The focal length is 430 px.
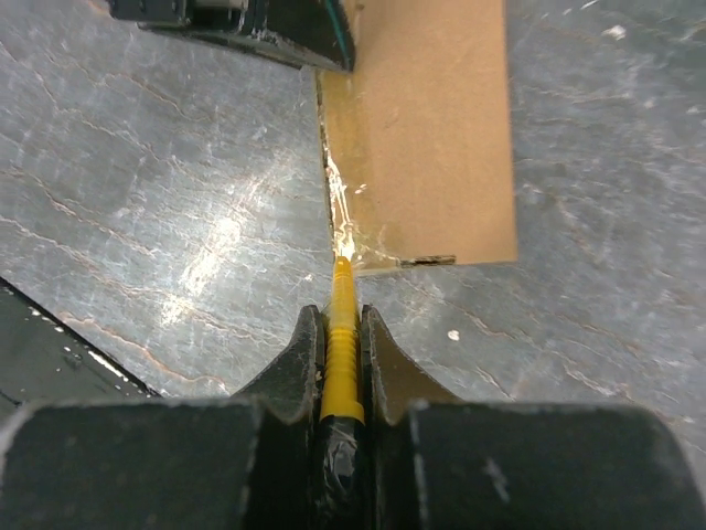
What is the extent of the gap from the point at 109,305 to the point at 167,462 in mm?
288

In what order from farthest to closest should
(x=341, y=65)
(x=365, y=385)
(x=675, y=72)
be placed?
(x=675, y=72) > (x=341, y=65) > (x=365, y=385)

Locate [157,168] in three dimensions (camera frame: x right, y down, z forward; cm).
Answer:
(-12.3, -6.1, 27.1)

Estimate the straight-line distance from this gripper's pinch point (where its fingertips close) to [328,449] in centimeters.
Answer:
7.1

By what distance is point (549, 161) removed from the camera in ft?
0.848

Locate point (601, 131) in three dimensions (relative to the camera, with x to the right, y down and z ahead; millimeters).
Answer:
(150, -80, 255)

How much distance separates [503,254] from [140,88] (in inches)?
9.40

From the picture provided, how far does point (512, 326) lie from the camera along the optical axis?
0.269 meters

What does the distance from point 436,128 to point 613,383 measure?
0.646 feet

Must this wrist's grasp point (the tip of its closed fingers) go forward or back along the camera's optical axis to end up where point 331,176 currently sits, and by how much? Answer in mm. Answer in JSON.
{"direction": "forward", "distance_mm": 65}

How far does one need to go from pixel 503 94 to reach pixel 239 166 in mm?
157

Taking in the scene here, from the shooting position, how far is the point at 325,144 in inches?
8.40

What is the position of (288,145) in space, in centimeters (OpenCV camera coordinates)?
(-3.9, -7.4, 26.6)

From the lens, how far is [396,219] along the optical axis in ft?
0.706

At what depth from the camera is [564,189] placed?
26.0cm

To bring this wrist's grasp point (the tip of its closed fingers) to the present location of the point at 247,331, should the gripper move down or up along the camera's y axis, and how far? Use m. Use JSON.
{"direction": "down", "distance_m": 0.024}

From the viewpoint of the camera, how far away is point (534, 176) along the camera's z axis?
0.260 metres

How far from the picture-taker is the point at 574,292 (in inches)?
10.44

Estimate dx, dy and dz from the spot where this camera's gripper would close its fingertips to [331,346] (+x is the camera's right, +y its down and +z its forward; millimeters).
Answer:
(-3, 3, -35)

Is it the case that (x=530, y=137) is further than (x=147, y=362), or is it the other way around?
(x=147, y=362)

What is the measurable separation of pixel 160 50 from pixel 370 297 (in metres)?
0.201

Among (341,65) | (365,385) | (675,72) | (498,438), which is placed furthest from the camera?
(675,72)

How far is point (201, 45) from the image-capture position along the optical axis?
0.861ft

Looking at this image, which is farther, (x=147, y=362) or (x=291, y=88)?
(x=147, y=362)

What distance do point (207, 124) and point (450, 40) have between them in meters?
0.151

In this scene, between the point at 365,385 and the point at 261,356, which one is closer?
the point at 365,385

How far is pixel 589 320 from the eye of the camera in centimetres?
26.6
